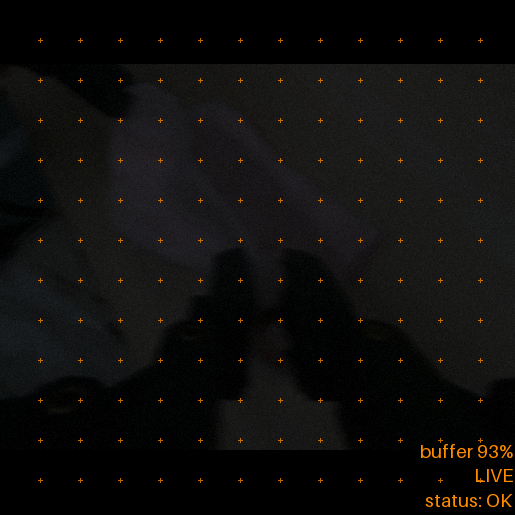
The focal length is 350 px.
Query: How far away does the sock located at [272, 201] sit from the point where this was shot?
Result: around 20.9 cm
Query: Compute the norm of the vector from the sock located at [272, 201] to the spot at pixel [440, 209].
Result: around 8.8 cm
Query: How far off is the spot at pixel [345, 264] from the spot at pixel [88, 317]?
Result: around 21.0 cm
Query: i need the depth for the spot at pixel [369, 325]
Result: around 7.8 cm
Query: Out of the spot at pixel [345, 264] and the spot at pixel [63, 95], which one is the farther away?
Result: the spot at pixel [63, 95]
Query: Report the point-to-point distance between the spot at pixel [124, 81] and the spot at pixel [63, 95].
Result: around 13.0 cm
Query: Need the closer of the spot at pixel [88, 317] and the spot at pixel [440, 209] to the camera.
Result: the spot at pixel [440, 209]
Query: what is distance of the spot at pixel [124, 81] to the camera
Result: around 19.0 cm
